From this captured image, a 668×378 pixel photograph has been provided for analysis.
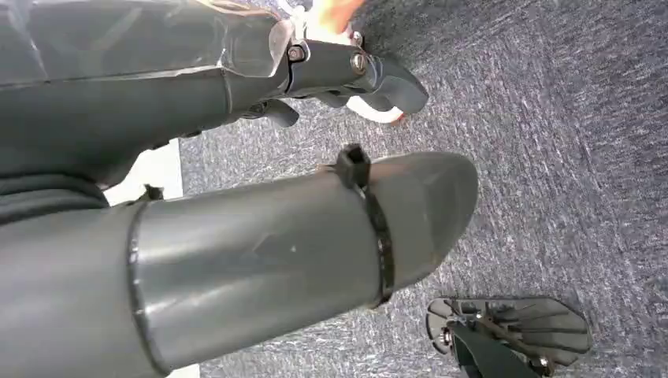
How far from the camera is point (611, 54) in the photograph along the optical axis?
0.482 m

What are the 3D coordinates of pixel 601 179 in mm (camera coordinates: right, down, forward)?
(378, -17, 482)

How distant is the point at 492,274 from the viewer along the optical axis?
0.561 meters

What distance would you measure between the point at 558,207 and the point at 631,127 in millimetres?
143

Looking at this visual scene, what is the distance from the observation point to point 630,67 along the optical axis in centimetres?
46.9

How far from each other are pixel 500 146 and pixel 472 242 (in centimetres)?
17.0

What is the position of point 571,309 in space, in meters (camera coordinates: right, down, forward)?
(0.339, 0.175, 0.489)

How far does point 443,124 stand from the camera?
2.072 feet

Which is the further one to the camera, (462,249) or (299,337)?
(299,337)

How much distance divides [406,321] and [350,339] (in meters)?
0.144

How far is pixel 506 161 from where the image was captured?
561 mm

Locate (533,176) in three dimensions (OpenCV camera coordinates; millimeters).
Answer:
(309, -24, 534)

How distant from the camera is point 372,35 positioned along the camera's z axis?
28.87 inches

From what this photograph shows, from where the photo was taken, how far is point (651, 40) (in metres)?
0.458

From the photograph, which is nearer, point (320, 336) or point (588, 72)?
point (588, 72)

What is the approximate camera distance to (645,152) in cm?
45.5

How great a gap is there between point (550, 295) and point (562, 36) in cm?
40.2

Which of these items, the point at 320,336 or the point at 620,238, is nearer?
the point at 620,238

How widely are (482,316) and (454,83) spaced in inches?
15.95

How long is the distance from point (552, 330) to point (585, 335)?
0.131 feet

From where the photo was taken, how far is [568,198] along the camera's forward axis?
504mm
